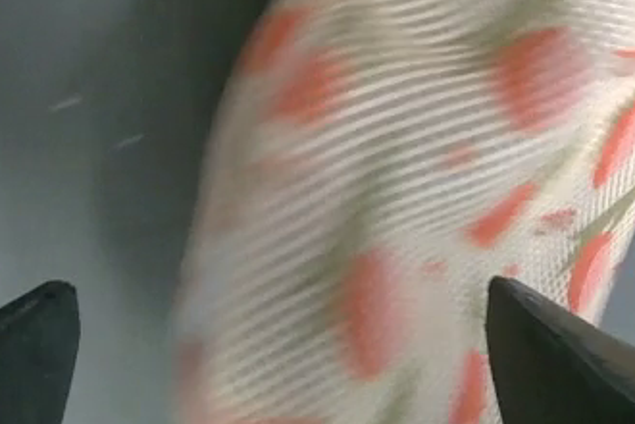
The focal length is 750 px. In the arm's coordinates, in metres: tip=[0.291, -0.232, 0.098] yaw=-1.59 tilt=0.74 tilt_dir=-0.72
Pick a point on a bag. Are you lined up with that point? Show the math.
Bag: at (457, 162)
Spot straight below the gripper: (233, 264)
Offset right in the picture ~ 0.053 m
Offset up in the picture ~ 0.018 m
Picture right, in the arm's axes = (cos(yaw), sin(yaw)) = (cos(-1.59), sin(-1.59)) = (-0.019, -1.000)
Picture up, in the arm's axes = (-sin(yaw), cos(yaw)) = (1.000, -0.019)
Move = offset right * picture right + offset up * picture up = 0.053 * (-0.019, -1.000) + 0.018 * (1.000, -0.019) = (0.017, -0.053) m
Target = tip + move = (0.291, -0.232) + (0.017, -0.053) = (0.308, -0.285) m
Length of the move = sqrt(0.017**2 + (-0.053)**2) = 0.056 m
Lined up (within 0.02 m)? 0.056 >= 0.02, so no
